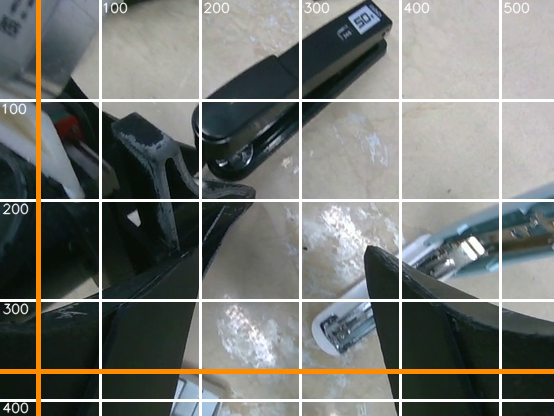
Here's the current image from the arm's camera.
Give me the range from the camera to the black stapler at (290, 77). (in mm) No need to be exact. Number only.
191
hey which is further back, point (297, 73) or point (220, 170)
point (220, 170)
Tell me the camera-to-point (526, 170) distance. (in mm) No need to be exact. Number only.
231
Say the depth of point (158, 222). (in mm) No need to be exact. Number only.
126
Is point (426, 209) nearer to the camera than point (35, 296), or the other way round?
point (35, 296)
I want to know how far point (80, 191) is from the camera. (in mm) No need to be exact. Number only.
102
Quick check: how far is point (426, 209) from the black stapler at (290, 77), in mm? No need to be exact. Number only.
127
